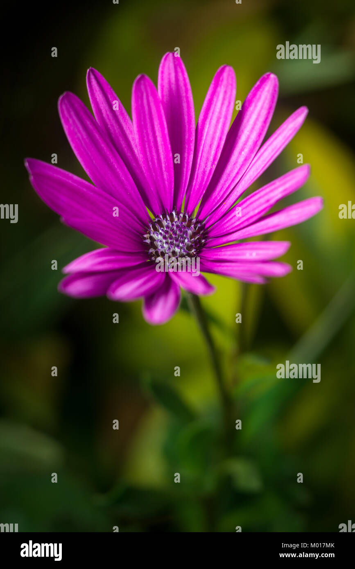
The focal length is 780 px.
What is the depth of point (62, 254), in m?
0.24
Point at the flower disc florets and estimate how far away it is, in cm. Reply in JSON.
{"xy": [175, 236], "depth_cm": 18.2}
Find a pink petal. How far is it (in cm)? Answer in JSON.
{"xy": [178, 118], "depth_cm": 16.4}
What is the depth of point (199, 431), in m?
0.19
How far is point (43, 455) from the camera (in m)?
0.22
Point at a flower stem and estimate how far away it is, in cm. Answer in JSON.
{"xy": [214, 361], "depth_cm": 16.9}
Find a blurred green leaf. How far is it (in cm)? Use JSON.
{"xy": [169, 399], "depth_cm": 18.9}
